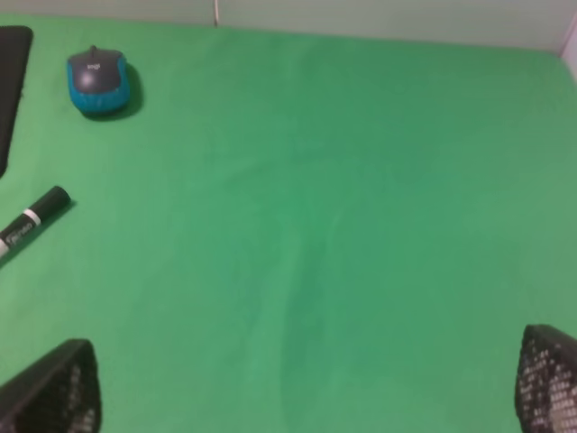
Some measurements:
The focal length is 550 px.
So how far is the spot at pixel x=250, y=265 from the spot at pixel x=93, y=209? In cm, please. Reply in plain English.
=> The straight-line distance between the spot at pixel x=250, y=265 and the spot at pixel x=93, y=209 is 14.3 cm.
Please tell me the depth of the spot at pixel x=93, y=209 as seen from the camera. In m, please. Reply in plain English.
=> The camera is separated from the spot at pixel x=93, y=209 by 0.462 m.
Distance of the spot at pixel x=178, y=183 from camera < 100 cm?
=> yes
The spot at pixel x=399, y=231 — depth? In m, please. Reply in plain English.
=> Relative to the camera, the spot at pixel x=399, y=231 sits at a depth of 0.472 m.
